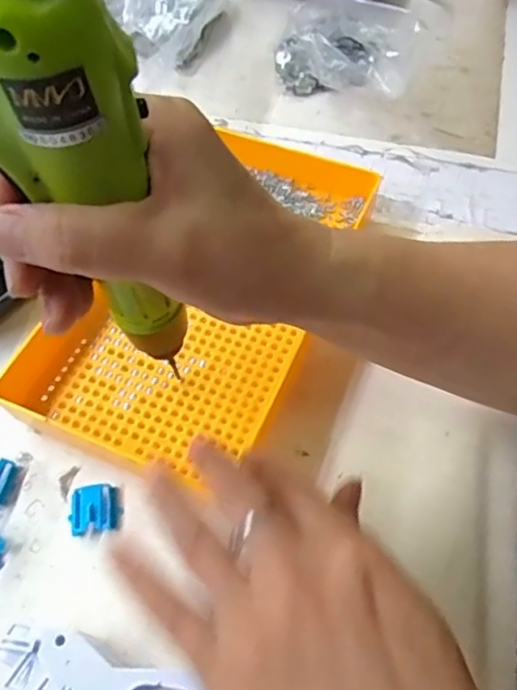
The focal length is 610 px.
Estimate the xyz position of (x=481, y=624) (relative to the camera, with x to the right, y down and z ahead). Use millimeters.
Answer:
(111, 138, 302)

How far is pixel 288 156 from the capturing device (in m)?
0.429

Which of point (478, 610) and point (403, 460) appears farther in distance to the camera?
point (403, 460)

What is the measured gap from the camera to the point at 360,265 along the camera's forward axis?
242 millimetres

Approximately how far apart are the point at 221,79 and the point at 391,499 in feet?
1.252

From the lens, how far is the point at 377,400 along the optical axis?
0.362 meters

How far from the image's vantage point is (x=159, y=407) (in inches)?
14.16

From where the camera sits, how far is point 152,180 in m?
0.202

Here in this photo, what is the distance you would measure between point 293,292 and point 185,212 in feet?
0.175

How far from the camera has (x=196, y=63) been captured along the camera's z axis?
54.0cm

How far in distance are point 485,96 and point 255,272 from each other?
0.391 metres

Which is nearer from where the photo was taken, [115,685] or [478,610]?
[115,685]

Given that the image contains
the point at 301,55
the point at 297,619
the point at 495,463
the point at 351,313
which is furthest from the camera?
the point at 301,55

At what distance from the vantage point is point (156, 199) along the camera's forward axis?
0.659 ft

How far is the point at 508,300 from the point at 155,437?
0.203 m

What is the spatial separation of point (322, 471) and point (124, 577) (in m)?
0.140

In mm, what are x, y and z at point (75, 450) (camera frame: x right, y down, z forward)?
(-105, 60, 357)

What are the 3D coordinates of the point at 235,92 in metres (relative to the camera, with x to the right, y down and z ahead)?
(-0.020, -0.216, 0.515)

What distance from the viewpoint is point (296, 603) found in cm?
20.0

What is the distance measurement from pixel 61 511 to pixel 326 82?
0.388 meters

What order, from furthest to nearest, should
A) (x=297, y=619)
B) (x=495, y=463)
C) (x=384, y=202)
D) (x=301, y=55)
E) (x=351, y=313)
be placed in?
(x=301, y=55), (x=384, y=202), (x=495, y=463), (x=351, y=313), (x=297, y=619)

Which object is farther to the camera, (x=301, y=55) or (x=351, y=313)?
(x=301, y=55)

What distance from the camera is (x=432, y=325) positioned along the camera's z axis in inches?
10.26
